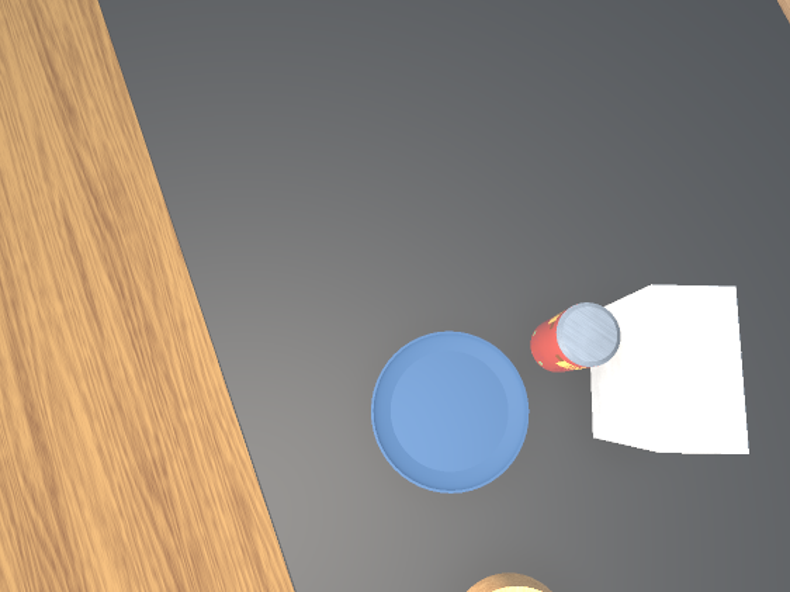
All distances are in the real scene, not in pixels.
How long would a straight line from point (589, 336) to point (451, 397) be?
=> 17.6 centimetres.
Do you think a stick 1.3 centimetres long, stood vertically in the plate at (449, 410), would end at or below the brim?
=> No.
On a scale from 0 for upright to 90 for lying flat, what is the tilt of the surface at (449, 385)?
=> 90°.
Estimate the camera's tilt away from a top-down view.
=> 8°.
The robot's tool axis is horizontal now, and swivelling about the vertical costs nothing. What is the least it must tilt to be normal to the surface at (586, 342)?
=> 90°.
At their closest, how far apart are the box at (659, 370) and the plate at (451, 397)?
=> 6.4 centimetres.
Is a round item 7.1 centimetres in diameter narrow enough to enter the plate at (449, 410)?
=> Yes.
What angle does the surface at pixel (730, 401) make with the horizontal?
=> 0°.
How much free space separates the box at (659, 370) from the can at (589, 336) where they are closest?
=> 0.7 centimetres.
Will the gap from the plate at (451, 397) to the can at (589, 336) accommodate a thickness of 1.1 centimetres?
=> Yes.
